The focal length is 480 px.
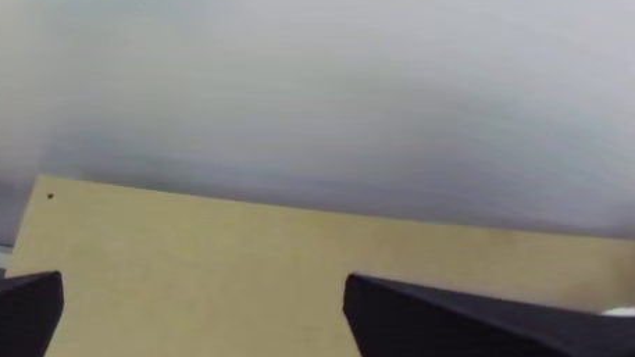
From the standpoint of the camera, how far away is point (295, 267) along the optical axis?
519 millimetres

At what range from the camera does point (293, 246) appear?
1.746 feet

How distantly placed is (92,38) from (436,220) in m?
0.567

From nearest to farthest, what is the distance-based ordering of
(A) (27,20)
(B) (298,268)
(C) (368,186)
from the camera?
(A) (27,20) < (B) (298,268) < (C) (368,186)

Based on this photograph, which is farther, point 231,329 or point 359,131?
point 359,131

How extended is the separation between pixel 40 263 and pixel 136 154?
199 millimetres

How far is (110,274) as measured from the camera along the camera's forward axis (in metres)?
0.455

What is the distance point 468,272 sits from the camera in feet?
1.882

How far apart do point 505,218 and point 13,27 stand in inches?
30.15

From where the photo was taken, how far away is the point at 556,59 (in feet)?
1.675

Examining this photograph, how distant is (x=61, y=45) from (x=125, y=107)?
0.363 ft

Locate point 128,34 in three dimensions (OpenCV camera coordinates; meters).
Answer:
(-0.185, -0.146, 0.437)

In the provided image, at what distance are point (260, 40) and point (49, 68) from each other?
0.235 metres

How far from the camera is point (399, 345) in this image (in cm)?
9.0

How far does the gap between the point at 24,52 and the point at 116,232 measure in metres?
0.225

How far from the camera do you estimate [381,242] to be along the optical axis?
0.566 m

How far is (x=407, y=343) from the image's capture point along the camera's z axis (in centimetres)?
8.7

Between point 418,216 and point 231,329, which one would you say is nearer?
point 231,329

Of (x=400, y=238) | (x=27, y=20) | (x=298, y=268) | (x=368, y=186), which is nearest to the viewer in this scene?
(x=27, y=20)

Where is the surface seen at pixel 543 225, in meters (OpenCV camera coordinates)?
(0.419, 0.085, 0.806)

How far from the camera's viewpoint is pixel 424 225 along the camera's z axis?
0.597 m

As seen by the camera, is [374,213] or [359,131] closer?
[359,131]

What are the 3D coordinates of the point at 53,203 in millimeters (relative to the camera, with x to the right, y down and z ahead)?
(-295, 30, 481)
